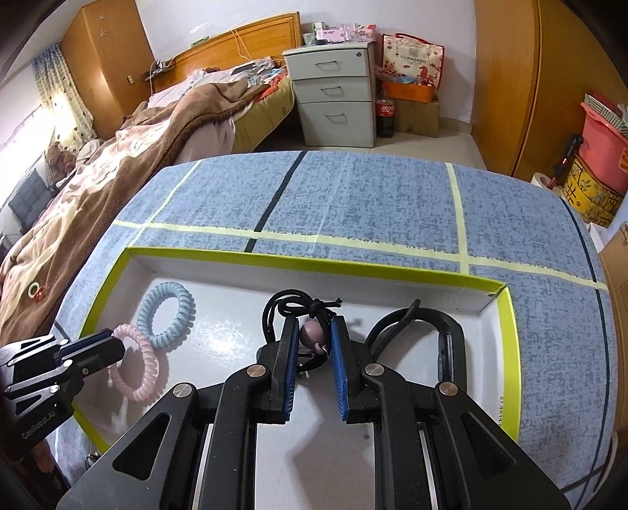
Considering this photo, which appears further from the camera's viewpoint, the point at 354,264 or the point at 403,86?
the point at 403,86

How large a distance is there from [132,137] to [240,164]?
118.1 centimetres

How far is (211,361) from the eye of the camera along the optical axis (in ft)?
0.425

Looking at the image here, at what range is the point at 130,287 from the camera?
0.171m

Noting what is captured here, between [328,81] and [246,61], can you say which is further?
[246,61]

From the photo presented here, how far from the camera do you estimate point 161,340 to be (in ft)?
0.449

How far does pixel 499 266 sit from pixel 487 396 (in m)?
0.090

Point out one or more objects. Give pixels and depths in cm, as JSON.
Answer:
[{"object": "corded pendant", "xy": [312, 332], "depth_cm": 11.4}]

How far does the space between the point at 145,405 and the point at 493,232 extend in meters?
0.282

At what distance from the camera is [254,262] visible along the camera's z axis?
5.33 inches

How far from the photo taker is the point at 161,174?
0.994 feet

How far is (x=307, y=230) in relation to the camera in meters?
0.177

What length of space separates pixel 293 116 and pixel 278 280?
128.0 cm

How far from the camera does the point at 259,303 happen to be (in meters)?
0.147

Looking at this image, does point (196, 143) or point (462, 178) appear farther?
point (196, 143)

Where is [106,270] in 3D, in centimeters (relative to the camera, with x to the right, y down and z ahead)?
(-23.4, 0.8, 20.0)

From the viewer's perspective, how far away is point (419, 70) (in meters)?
0.889

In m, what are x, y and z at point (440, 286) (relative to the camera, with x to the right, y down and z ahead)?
(0.065, 0.012, 0.110)
